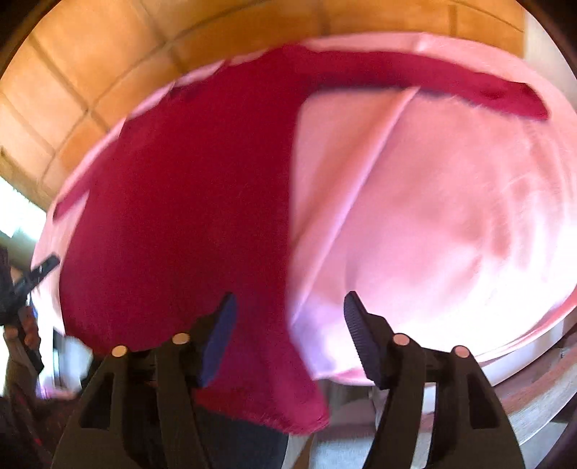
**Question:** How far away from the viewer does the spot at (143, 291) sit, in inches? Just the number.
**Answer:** 6.9

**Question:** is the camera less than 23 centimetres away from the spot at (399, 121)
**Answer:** Yes.

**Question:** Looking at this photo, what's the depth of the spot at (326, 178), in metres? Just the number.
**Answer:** 0.163

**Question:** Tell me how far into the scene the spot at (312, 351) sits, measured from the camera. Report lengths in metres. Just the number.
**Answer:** 0.133

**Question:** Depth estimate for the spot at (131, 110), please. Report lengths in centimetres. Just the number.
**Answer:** 48.6

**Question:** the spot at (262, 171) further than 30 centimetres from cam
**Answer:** No.

